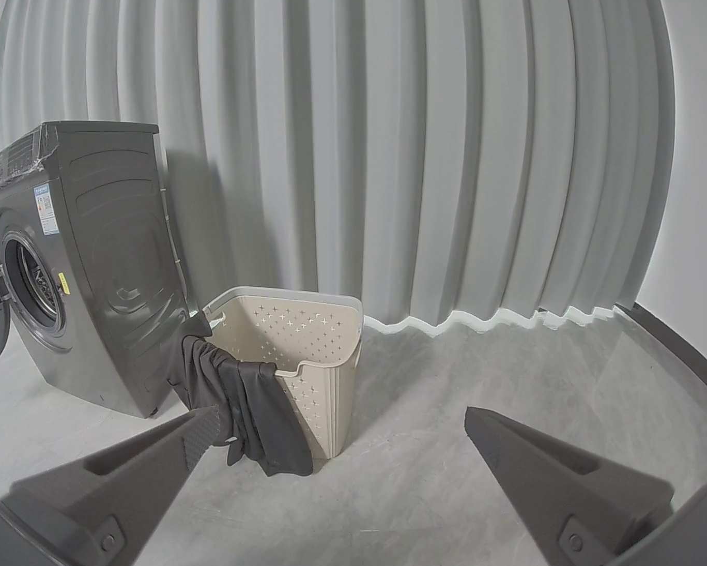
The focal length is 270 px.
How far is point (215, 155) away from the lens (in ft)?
2.733

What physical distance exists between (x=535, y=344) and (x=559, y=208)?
578 millimetres

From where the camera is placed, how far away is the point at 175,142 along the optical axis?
2.584 ft

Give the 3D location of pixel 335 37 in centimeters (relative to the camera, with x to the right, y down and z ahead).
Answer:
(-4.4, -77.2, 65.5)

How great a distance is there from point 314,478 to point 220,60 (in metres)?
1.281

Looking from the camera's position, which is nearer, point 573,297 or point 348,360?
point 348,360

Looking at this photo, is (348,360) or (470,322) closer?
(348,360)

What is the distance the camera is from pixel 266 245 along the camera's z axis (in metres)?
1.046

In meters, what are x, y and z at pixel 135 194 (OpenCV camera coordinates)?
(-0.616, -0.251, 0.598)

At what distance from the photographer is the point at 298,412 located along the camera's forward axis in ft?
1.738

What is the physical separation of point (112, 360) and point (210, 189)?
710 millimetres

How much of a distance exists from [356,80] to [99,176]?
2.682ft

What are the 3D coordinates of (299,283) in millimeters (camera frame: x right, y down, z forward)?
(-214, 0, 1052)

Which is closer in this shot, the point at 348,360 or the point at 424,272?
the point at 348,360

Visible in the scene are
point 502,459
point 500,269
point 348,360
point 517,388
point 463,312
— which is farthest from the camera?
point 463,312

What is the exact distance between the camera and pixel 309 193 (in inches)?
37.10

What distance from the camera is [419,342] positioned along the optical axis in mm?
1074

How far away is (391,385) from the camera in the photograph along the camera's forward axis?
86.2cm

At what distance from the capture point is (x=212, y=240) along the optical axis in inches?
39.69

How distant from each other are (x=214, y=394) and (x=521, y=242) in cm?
121.1

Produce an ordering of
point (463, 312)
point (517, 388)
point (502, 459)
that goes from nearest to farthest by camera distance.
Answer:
1. point (502, 459)
2. point (517, 388)
3. point (463, 312)

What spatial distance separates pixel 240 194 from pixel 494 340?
1.186 meters

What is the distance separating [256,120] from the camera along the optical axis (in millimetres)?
846
